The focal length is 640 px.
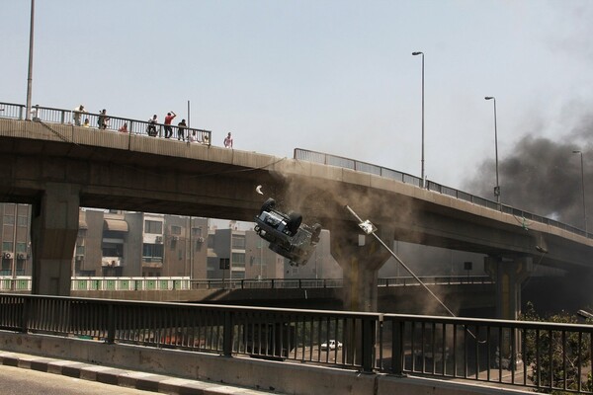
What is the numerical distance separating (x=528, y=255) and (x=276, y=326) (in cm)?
5576

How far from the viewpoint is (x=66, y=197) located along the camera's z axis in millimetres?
26391

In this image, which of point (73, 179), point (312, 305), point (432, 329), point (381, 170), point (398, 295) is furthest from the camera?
point (398, 295)

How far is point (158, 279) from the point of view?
5216 cm

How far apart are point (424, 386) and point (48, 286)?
21.8 metres

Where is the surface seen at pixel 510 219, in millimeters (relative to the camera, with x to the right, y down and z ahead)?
(16910, 1757, 50188)

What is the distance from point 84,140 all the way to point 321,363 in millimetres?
18489

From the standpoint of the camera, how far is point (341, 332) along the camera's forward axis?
9.45 meters

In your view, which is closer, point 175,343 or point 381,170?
point 175,343

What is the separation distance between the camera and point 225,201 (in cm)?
3081

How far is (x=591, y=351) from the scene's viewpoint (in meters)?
7.35

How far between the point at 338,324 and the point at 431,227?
3451cm

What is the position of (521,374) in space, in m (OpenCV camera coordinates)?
(2.95, 2.33, 8.34)

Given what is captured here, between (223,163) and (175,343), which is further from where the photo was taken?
(223,163)

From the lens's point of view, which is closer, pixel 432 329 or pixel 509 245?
pixel 432 329

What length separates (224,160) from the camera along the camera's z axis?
2858 centimetres

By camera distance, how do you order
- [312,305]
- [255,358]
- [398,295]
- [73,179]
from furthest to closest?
[398,295], [312,305], [73,179], [255,358]

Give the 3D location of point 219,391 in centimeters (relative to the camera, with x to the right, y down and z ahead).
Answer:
(-113, 287, 940)

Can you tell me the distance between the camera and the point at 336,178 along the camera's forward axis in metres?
33.3

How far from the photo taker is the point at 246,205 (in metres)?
31.6

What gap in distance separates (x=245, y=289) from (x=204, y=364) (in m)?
32.8

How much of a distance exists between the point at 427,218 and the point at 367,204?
6939 mm

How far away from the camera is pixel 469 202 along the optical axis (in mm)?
44344
